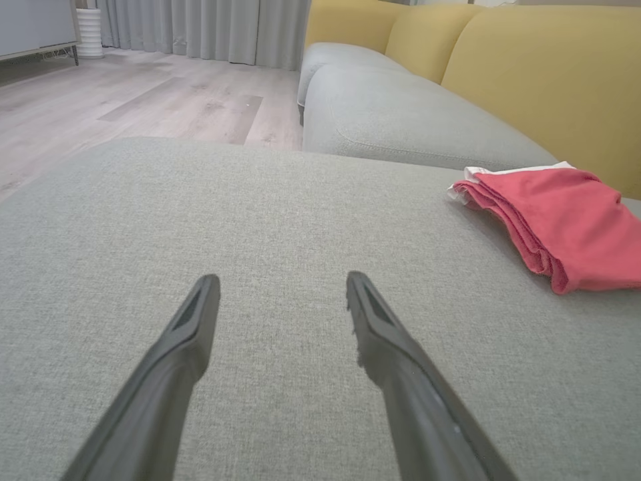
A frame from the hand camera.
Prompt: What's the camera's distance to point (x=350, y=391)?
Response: The camera is 7.4 in from point (x=350, y=391).

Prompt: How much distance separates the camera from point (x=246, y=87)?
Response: Approximately 99.8 in.

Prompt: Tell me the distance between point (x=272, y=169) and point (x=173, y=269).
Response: Straight line: 8.1 in.

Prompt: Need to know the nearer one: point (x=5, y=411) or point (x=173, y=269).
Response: Point (x=5, y=411) is in front.

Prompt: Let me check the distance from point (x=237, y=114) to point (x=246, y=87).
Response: Looks like 31.0 in.

